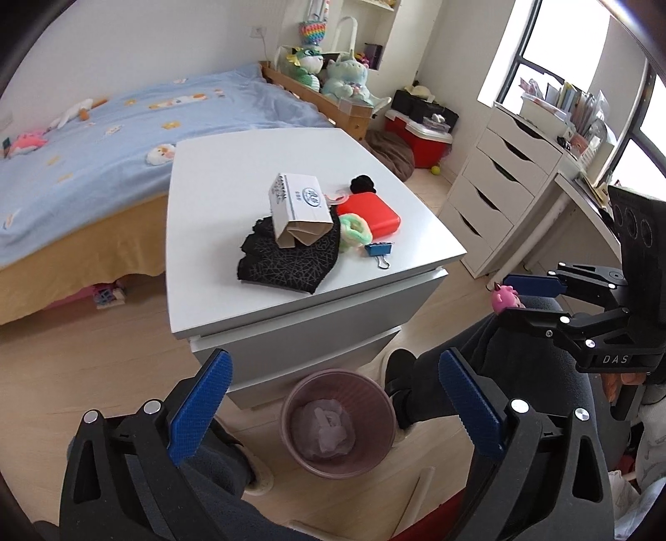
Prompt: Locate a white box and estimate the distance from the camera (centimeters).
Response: <298, 210>, 20.3 cm

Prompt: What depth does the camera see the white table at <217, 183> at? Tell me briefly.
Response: Measured from the camera, the white table at <217, 183> is 29.0 cm away.

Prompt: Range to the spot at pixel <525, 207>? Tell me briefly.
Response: The spot at pixel <525, 207> has a depth from the camera of 71.6 cm.

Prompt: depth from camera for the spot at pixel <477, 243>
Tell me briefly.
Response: Along the camera's viewing axis, the spot at pixel <477, 243> is 97.0 cm out.

